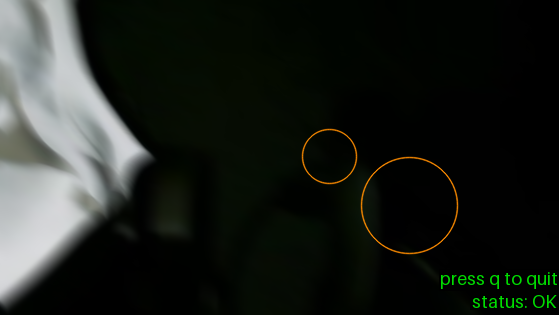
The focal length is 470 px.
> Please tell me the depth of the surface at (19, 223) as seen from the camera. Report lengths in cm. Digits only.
25.9
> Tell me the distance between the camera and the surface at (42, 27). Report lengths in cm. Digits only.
26.7
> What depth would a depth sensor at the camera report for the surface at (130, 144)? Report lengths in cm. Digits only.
24.7
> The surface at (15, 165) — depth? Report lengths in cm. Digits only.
26.1
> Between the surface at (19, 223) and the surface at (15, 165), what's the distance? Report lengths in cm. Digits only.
3.3
